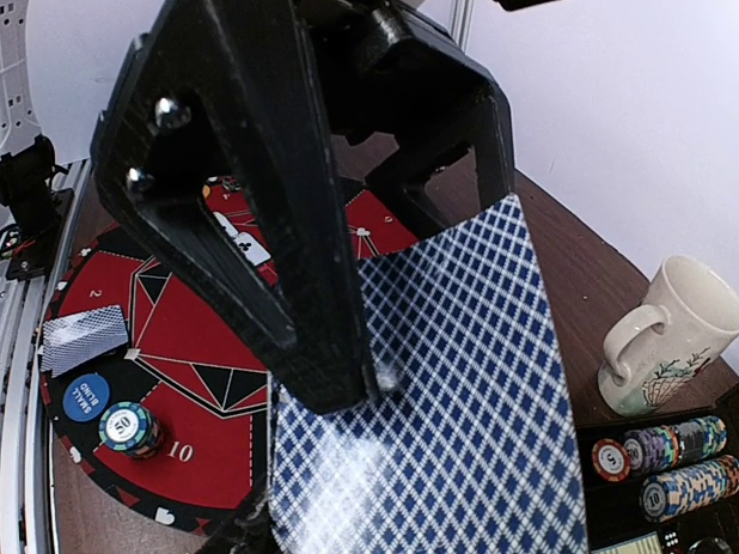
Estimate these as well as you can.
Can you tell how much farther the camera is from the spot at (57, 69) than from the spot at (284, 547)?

Around 0.401 m

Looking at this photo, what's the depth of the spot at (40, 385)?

Around 0.282 m

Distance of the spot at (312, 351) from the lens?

Around 0.070 m

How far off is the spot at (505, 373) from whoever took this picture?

Around 0.068 m

